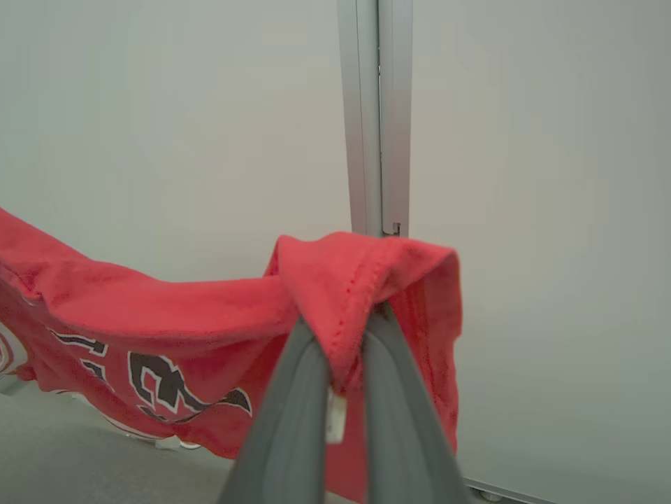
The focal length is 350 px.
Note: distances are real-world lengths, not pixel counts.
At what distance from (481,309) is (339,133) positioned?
26.9cm

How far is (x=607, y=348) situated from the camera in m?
0.38

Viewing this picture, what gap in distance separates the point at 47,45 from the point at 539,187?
622 mm

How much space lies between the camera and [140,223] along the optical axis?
52.0 centimetres

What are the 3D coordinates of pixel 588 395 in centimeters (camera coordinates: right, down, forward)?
(32.4, 18.3, 41.5)

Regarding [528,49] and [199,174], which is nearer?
[528,49]

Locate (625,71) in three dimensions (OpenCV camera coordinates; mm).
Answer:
(248, -155, 270)

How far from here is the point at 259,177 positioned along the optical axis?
42.4 centimetres

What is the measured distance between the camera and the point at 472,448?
518 millimetres

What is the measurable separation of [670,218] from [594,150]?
0.337ft

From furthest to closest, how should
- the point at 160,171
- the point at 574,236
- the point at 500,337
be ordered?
1. the point at 160,171
2. the point at 500,337
3. the point at 574,236

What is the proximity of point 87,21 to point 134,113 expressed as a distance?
0.11m

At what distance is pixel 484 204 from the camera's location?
1.168ft

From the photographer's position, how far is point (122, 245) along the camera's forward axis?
0.55 metres

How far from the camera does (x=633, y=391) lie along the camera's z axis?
39.4 cm

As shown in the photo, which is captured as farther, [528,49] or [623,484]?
[623,484]

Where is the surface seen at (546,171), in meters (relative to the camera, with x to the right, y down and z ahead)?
(0.208, -0.079, 0.324)

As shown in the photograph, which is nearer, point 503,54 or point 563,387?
point 503,54

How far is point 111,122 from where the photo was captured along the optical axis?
458mm

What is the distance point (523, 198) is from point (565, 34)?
147 millimetres

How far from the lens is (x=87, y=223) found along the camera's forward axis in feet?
1.83

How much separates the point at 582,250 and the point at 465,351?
0.19 meters

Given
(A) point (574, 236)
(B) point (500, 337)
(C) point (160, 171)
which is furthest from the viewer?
(C) point (160, 171)
